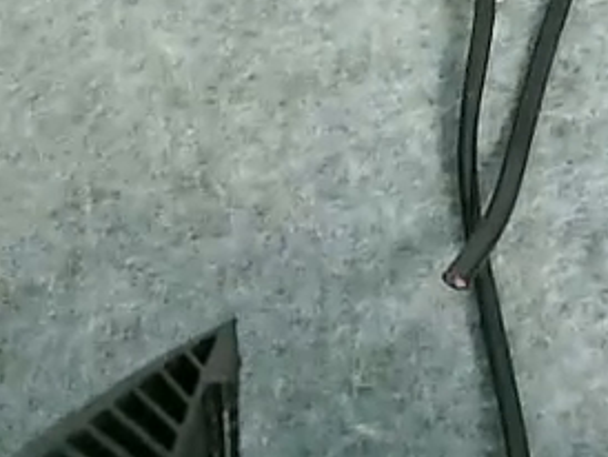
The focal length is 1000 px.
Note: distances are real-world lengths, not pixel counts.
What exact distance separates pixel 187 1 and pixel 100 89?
3.7 cm

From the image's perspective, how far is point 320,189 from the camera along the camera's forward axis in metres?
0.258

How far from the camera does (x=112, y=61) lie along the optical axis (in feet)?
0.948

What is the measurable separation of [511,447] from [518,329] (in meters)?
0.029

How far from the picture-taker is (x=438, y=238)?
24.5cm

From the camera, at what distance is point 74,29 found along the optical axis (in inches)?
11.66

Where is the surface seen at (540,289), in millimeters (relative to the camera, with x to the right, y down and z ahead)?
(55, 14, 235)

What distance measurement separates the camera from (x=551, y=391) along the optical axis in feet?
0.738

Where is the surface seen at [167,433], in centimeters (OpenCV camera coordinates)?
(-1.5, 2.3, 11.3)

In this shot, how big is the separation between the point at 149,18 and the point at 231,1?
25 mm

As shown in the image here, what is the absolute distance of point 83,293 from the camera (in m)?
0.261

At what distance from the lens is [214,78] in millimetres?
279

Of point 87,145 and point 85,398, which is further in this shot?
point 87,145

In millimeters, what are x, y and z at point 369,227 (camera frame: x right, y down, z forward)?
(16, 0, 251)

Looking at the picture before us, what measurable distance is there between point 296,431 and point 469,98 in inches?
3.66

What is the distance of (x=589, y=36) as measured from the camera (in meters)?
0.259

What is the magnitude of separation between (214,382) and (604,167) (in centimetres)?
15.1

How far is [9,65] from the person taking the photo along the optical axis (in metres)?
0.296

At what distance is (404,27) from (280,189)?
0.057 meters
